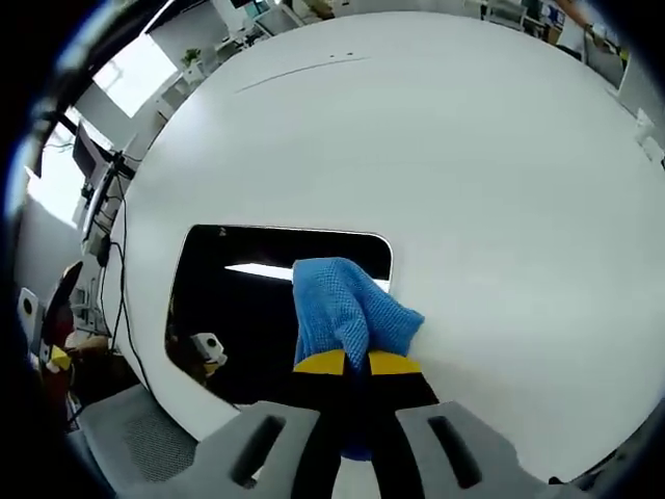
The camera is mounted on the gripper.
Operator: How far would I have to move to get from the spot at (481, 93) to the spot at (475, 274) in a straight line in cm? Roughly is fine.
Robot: 23
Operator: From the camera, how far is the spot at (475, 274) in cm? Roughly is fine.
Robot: 13
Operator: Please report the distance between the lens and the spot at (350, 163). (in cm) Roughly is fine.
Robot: 18
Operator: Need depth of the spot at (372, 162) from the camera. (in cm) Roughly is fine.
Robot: 17
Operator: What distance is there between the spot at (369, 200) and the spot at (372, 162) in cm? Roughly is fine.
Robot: 4
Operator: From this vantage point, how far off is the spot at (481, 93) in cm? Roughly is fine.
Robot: 17
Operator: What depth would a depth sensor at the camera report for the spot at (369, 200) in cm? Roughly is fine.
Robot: 16
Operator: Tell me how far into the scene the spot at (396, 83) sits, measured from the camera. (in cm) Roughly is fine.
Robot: 21
